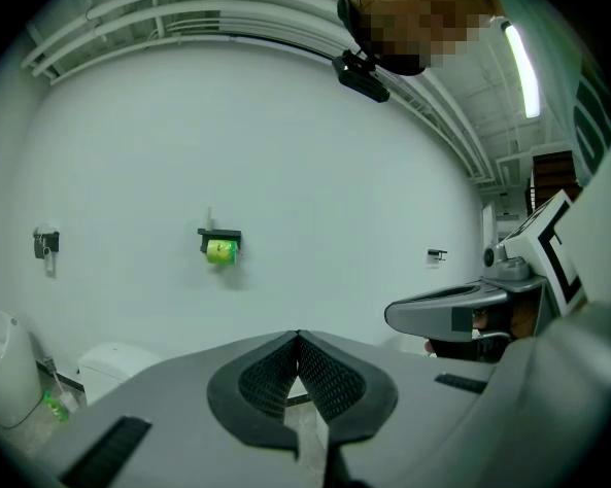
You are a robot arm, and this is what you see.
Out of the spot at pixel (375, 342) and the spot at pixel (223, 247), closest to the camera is the spot at pixel (223, 247).
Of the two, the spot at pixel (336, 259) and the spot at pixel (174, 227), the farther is the spot at pixel (336, 259).
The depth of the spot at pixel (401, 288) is one hundred eight centimetres.
